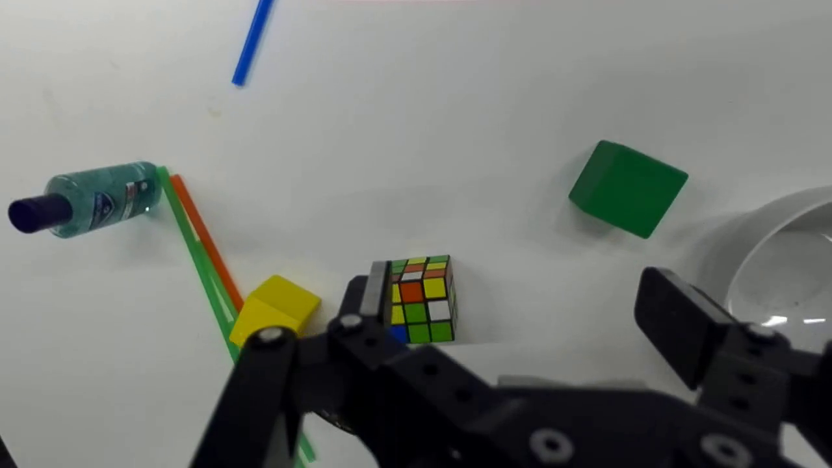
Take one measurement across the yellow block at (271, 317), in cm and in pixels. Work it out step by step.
True span ≈ 4.8 cm
Edges: (245, 301), (296, 332)
Span in the image = √((296 - 245)² + (332 - 301)²) = 60 px
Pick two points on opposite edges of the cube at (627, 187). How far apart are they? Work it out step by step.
True span ≈ 5.0 cm
Edges: (611, 223), (642, 154)
Span in the image = √((642 - 611)² + (223 - 154)²) = 76 px
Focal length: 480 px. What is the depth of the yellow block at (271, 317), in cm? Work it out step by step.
Distance = focal length · true span / span in the image = 480 · 4.8 / 60 = 38.4 cm
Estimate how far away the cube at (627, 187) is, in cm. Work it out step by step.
Distance = focal length · true span / span in the image = 480 · 5.0 / 76 = 31.6 cm
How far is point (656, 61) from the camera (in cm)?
34.6
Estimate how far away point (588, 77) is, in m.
0.352
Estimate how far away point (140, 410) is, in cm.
47.6
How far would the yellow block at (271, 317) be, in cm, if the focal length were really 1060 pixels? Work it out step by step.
Distance = focal length · true span / span in the image = 1060 · 4.8 / 60 = 84.8 cm
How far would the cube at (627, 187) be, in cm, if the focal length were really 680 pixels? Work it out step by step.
Distance = focal length · true span / span in the image = 680 · 5.0 / 76 = 44.7 cm
